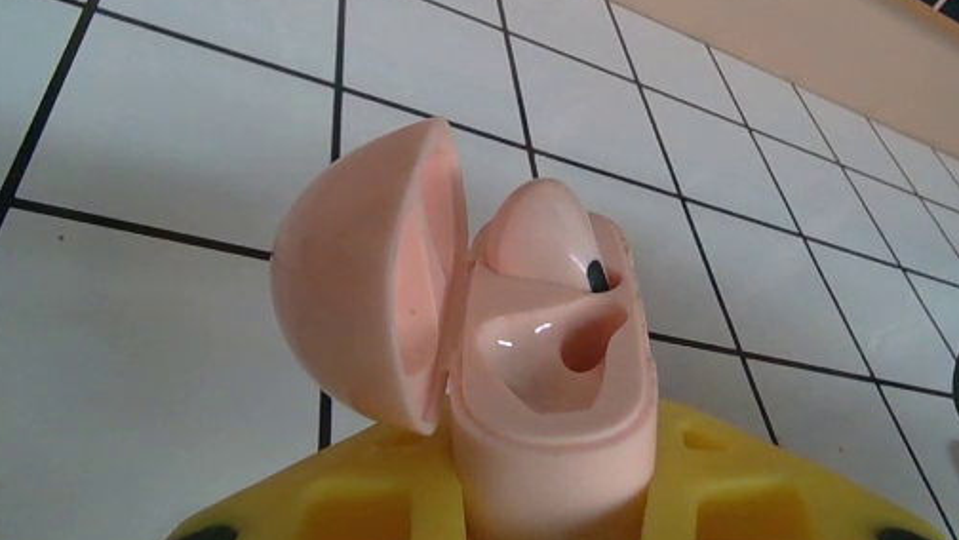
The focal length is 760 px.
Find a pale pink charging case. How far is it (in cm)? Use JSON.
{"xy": [389, 312], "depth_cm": 6.5}
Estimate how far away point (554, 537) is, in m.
0.068
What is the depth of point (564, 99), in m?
0.429
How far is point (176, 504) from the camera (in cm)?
19.0
